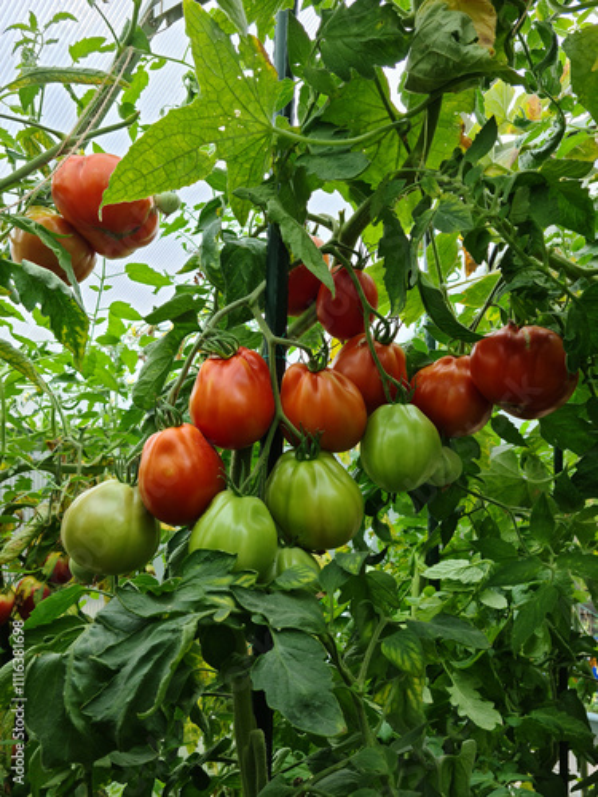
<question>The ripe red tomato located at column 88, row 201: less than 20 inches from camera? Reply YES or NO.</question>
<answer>NO</answer>
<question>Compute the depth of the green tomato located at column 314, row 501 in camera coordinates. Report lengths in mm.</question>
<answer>about 797 millimeters</answer>
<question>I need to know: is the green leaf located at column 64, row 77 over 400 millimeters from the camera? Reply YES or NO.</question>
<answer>YES</answer>
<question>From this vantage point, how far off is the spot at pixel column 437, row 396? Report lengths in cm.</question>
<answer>about 90.2 centimeters</answer>
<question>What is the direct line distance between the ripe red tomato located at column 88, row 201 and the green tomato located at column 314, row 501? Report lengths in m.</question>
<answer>about 0.322 meters</answer>
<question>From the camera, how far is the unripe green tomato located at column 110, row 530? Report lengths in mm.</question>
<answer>about 805 millimeters</answer>
